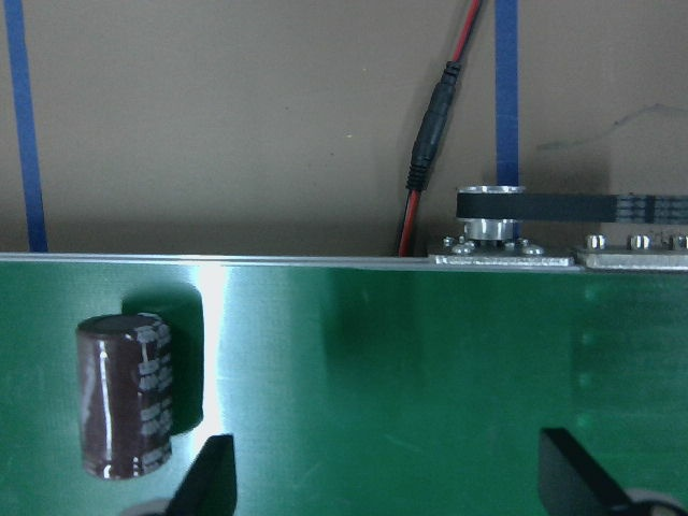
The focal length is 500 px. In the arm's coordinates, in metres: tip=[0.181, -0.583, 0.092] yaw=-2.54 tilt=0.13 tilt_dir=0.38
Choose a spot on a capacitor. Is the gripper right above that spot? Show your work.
Capacitor: pixel (125, 360)
Going straight down, the gripper lands at: (388, 409)
Gap right in the picture ≈ -0.090 m
Gap up in the picture ≈ 0.024 m
Picture right, in the arm's axes = (cos(yaw), sin(yaw)) = (cos(-2.54), sin(-2.54)) = (-0.824, -0.566)
Picture up, in the arm's axes = (-sin(yaw), cos(yaw)) = (0.566, -0.824)
Move = gap right · picture right + gap up · picture up = -0.090 · (-0.824, -0.566) + 0.024 · (0.566, -0.824) = (0.088, 0.031) m
Goal = tip + move = (0.181, -0.583) + (0.088, 0.031) = (0.269, -0.552) m
Distance to move = √(0.088² + 0.031²) = 0.093 m
Lined up (within 0.02 m)? 0.093 ≥ 0.02, so no
